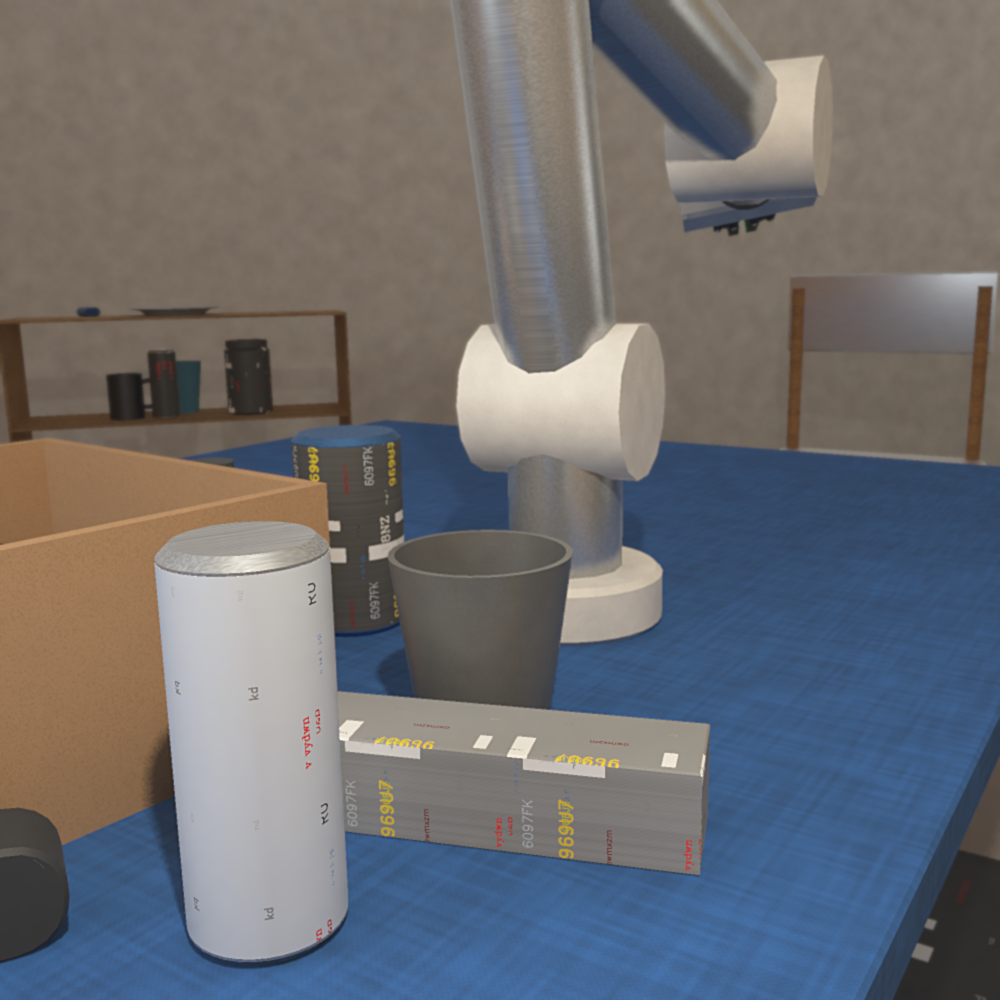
### How far away from the viewer does the cup near (482, 615) sit?
The cup near (482, 615) has a depth from the camera of 43.9 centimetres.

### From this vantage point, how far off is the can near (358, 518)?
The can near (358, 518) is at a depth of 61.8 centimetres.

### Does the camera see the box near (526, 780) from a shorter distance than the spot at pixel (274, 503)? Reply YES or NO.
YES

### If I'm looking through this camera, how far away is the spot at pixel (245, 645)?
From where the picture was taken, the spot at pixel (245, 645) is about 30.5 centimetres away.

